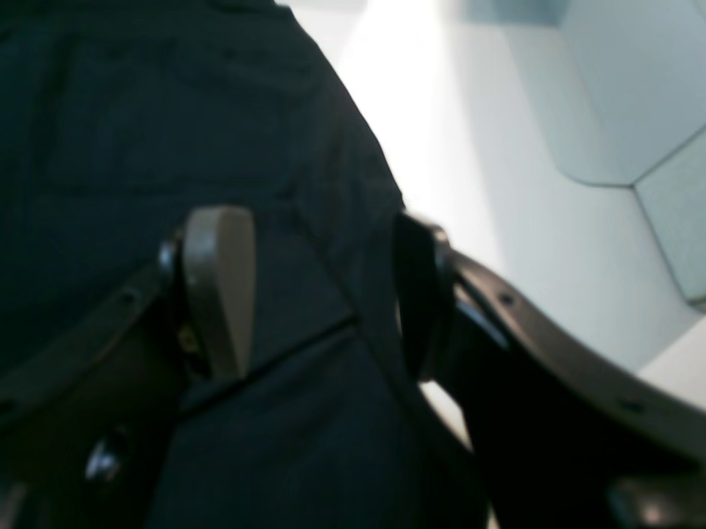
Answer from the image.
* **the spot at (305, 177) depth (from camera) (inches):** 10.9
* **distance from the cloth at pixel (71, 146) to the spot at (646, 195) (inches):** 16.4
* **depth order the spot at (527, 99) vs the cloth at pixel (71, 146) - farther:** spot at (527, 99)
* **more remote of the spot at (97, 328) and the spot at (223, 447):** spot at (223, 447)
